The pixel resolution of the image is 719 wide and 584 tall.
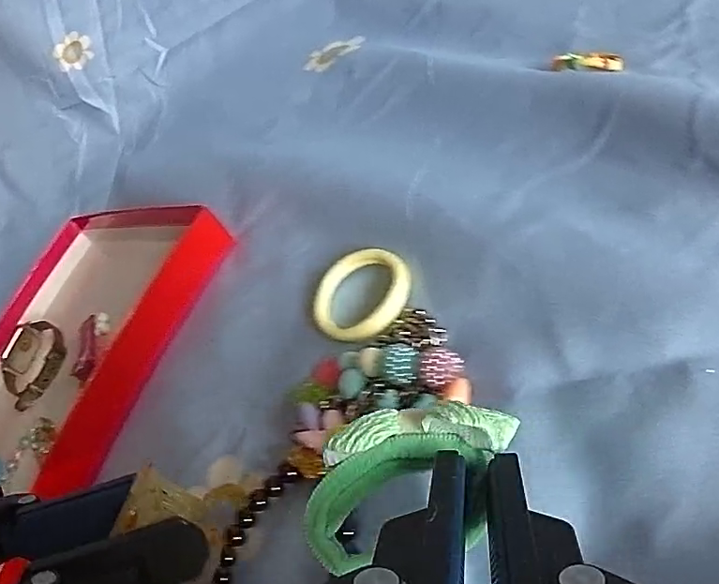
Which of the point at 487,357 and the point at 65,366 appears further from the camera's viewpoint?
the point at 65,366

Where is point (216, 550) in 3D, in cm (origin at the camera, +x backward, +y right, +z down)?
(-18.3, -5.3, 8.8)

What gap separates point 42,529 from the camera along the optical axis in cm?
15.3

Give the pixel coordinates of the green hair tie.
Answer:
(362, 473)

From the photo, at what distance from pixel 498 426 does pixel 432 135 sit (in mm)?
162

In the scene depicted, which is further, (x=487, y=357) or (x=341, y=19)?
(x=341, y=19)

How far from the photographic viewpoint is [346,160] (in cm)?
27.0

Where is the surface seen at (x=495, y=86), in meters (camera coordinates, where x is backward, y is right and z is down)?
(-0.241, 0.058, -0.092)

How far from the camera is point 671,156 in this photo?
0.165 metres

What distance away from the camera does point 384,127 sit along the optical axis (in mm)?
276

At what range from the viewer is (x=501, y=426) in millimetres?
121

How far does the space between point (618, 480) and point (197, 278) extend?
22.8 cm

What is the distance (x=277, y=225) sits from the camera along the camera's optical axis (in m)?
0.279

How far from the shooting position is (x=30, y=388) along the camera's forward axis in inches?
13.01

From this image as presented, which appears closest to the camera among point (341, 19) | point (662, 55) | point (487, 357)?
point (487, 357)

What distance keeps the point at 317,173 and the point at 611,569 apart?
0.219m

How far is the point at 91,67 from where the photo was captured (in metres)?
0.516

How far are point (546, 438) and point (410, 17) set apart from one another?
0.996 ft
